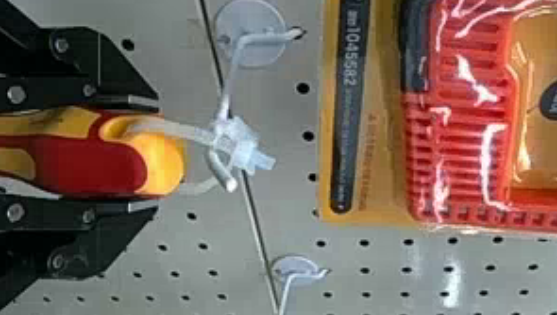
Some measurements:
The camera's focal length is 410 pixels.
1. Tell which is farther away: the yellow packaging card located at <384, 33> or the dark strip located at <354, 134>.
The dark strip
